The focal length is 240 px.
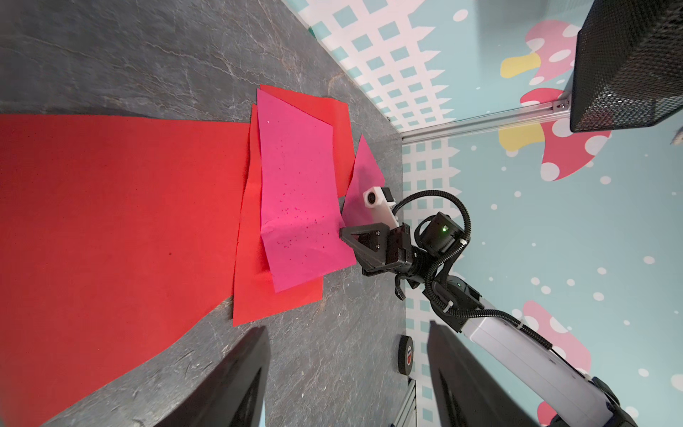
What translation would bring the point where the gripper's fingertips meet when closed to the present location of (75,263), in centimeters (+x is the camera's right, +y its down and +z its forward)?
(-15.7, -2.0, 4.3)

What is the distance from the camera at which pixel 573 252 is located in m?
0.587

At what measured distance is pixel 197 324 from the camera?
19.7cm

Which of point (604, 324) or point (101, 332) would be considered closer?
point (101, 332)

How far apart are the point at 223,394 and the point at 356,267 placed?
0.389 m

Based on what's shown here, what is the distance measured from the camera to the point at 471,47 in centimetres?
43.9

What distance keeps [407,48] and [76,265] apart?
1.670ft

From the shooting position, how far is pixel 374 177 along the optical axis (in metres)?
0.537

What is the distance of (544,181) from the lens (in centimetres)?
62.9

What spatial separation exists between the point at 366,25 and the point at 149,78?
33.7cm

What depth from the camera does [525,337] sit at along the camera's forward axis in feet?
1.183

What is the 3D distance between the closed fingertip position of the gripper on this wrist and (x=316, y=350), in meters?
0.274

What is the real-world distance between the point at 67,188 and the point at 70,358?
0.091 metres

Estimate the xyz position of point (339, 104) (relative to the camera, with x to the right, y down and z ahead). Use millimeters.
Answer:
(-9, -166, 412)

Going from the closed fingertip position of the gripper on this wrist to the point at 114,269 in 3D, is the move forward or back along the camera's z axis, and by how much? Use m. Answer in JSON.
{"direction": "forward", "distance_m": 0.057}

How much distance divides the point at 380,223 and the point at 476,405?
0.338m

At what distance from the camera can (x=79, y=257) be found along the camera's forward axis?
14.0 centimetres

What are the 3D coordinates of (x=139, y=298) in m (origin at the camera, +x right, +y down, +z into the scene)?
(-0.140, 0.058, 0.163)

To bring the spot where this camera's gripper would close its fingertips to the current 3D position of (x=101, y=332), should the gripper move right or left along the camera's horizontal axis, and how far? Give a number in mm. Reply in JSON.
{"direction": "left", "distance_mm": 150}

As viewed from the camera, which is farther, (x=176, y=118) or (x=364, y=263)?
(x=364, y=263)

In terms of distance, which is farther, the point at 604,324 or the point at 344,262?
the point at 604,324

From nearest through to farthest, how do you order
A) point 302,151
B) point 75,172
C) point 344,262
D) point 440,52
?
point 75,172 → point 302,151 → point 344,262 → point 440,52

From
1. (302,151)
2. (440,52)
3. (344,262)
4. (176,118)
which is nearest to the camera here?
(176,118)

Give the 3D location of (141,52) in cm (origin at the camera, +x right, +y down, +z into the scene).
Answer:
(-14.7, -10.5, 17.2)

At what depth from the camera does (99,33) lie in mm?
152

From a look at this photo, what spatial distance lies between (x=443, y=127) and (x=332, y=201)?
53.8 centimetres

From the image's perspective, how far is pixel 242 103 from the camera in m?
0.244
